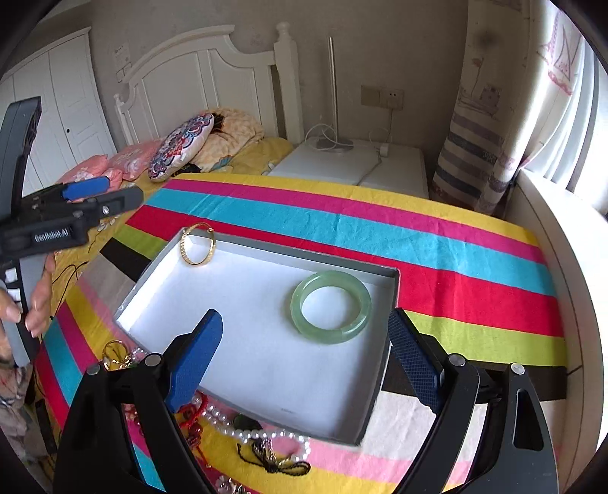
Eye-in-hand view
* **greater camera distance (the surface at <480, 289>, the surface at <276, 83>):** The surface at <276, 83>.
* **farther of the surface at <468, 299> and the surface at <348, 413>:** The surface at <468, 299>.
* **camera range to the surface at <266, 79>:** 0.81 m.
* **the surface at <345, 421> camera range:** 0.16 m.
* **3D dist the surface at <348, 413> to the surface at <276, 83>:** 1.11 m.
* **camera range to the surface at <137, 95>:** 1.02 m.
